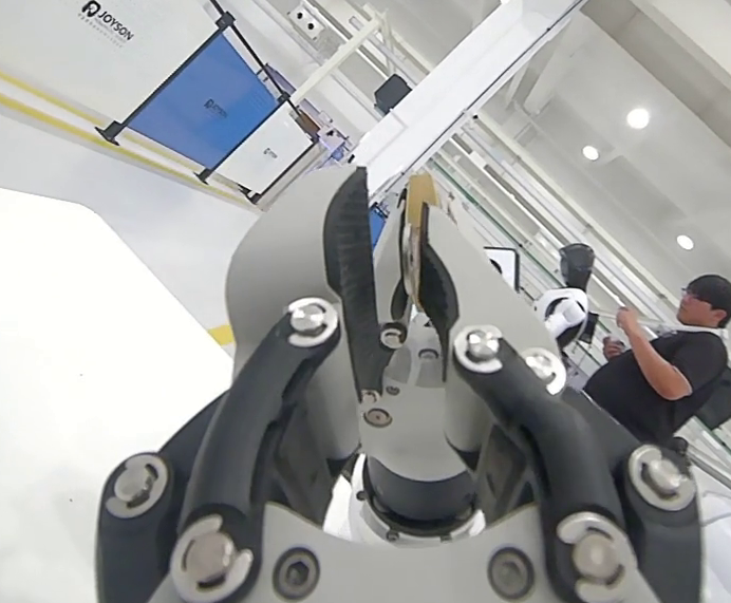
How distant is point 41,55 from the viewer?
2.530 meters

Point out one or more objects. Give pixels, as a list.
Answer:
- key (415,236)

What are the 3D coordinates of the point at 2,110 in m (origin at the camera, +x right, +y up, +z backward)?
(-1.648, 0.857, -2.288)

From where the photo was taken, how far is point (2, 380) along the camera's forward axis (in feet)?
1.216

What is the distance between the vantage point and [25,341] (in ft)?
1.368

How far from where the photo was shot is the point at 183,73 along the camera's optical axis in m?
3.406

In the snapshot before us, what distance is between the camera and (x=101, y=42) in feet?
8.956

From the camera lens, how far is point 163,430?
0.469 m

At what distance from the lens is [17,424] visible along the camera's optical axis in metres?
0.356

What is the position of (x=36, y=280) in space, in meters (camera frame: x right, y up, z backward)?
(-0.298, 0.020, -0.484)

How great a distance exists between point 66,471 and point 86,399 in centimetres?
7.8

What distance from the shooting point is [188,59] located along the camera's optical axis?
3.315 m

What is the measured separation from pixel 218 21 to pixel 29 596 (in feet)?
11.873

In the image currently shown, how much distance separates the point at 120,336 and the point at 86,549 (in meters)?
0.240
